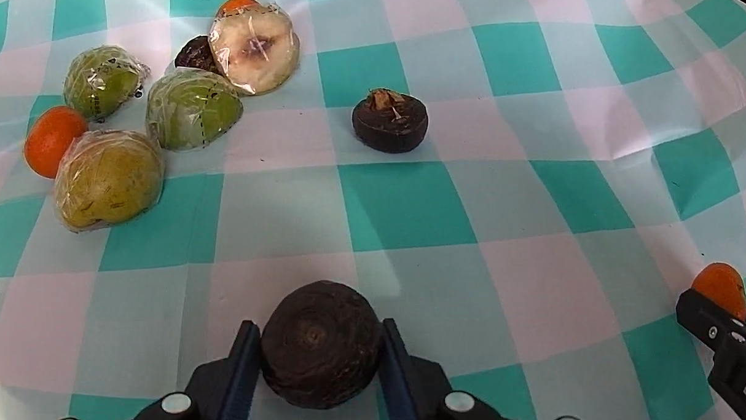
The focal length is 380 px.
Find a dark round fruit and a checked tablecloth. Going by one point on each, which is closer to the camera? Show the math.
Dark round fruit: pixel (319, 353), depth ≈ 10.5 cm
Checked tablecloth: pixel (407, 216), depth ≈ 16.7 cm
Compare the depths: 10.5 < 16.7
Closer to the camera: dark round fruit
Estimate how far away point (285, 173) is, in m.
0.186
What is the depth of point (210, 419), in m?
0.074
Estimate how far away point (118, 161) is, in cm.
15.7
